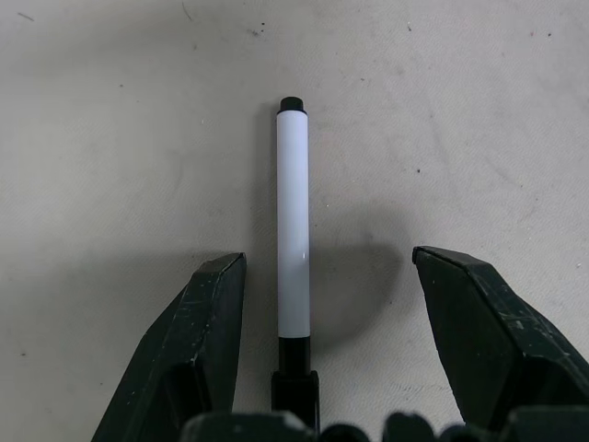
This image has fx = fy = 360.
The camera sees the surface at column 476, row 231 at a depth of 0.11 m.
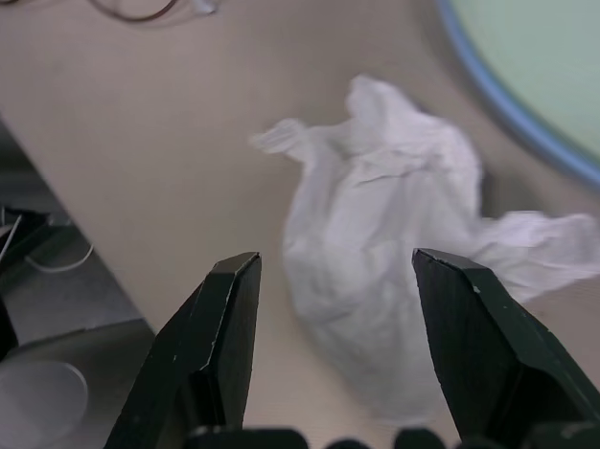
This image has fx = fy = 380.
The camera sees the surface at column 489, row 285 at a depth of 0.07 m.
